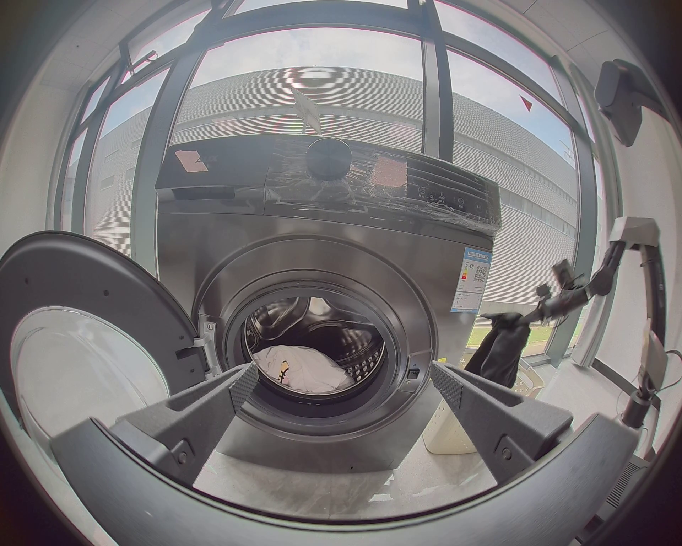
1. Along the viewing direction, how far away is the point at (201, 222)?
8.9 in.
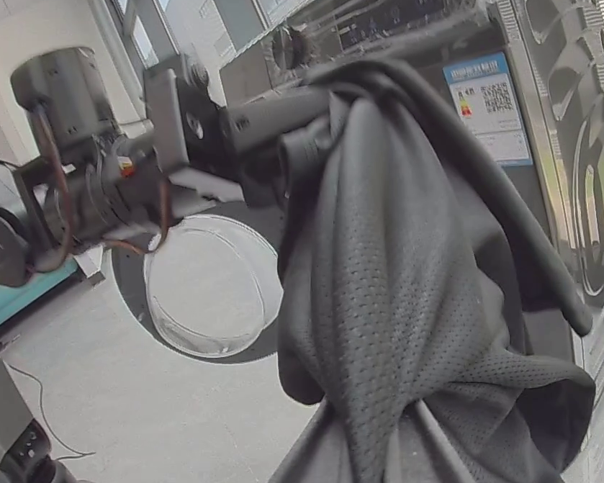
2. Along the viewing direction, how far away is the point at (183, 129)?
7.3 in.
